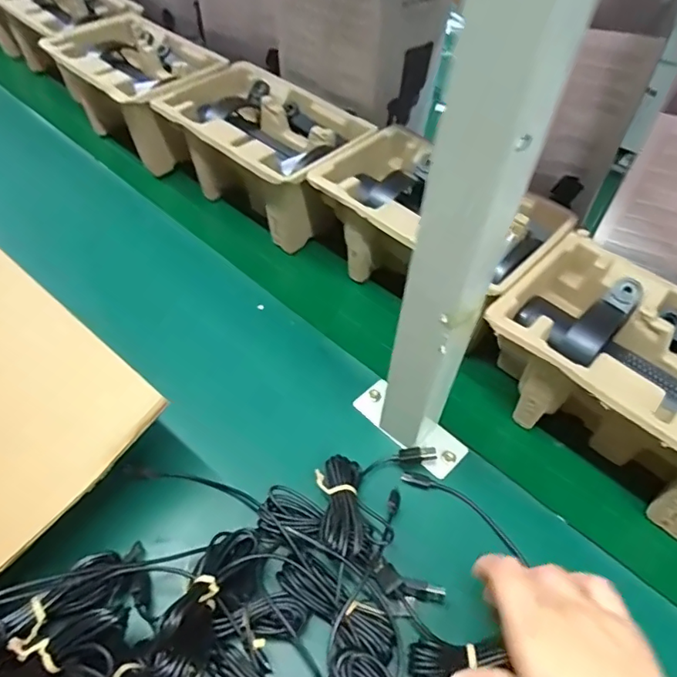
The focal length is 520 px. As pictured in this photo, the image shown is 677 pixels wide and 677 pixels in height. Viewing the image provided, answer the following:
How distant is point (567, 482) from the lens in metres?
0.468

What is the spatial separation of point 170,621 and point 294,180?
1.261 ft

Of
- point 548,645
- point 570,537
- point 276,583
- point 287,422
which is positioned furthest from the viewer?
point 287,422

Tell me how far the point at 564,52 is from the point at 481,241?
8.9cm

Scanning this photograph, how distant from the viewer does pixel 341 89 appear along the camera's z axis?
649mm

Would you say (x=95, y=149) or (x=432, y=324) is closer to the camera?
(x=432, y=324)

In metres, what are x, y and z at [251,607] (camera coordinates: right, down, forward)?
(-0.057, 0.177, 0.345)

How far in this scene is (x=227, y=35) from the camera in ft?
2.428

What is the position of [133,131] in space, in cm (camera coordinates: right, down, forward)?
(-24.5, -24.6, 62.2)

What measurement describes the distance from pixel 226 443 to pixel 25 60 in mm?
713

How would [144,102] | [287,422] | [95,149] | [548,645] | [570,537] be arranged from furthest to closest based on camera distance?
[95,149], [144,102], [287,422], [570,537], [548,645]

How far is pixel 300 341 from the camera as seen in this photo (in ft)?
1.755

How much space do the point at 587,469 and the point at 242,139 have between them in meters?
0.459

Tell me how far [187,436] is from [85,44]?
54.0 cm

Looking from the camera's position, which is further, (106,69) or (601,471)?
(106,69)

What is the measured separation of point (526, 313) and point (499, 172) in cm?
23.5

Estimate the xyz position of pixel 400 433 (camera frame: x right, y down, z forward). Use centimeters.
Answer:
(5.0, 7.7, 42.2)

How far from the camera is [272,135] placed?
0.624 m

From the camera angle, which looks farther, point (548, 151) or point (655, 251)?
point (548, 151)

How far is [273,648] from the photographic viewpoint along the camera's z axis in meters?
0.350

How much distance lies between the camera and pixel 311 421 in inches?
21.00

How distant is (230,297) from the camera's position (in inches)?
21.77

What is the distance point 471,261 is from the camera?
0.905ft
